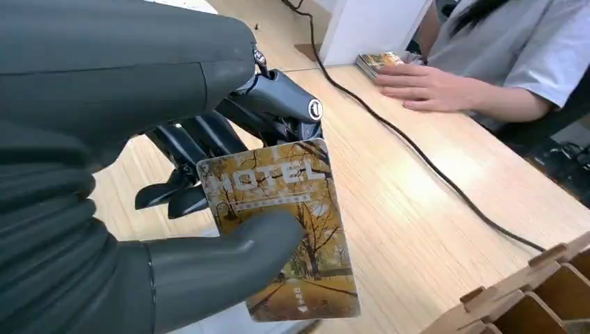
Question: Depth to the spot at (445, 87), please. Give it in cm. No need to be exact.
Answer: 64 cm

